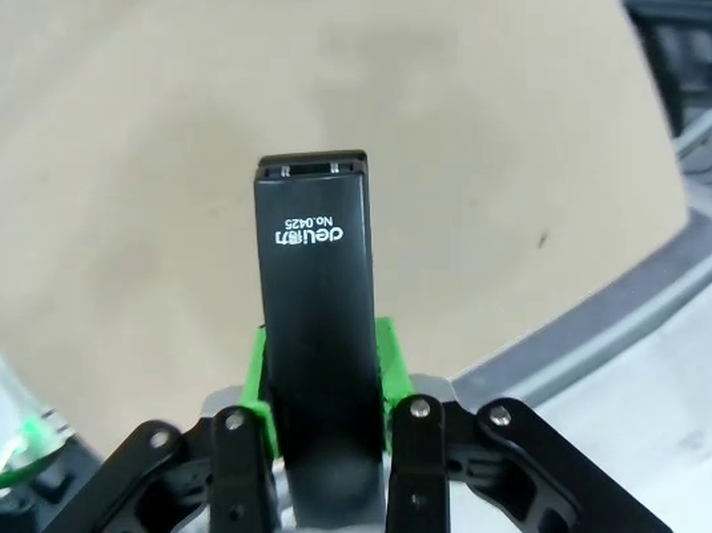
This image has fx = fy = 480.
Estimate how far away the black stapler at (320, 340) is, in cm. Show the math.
True span ≈ 2.7 cm
Edges: (266, 344), (375, 337)
Apparent span = sqrt((375 - 266)^2 + (344 - 337)^2) = 109 px
Depth = focal length * true span / apparent span = 480 * 2.7 / 109 = 11.9 cm
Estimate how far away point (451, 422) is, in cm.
10.4
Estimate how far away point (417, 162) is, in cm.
32.8
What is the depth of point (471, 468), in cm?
10.0
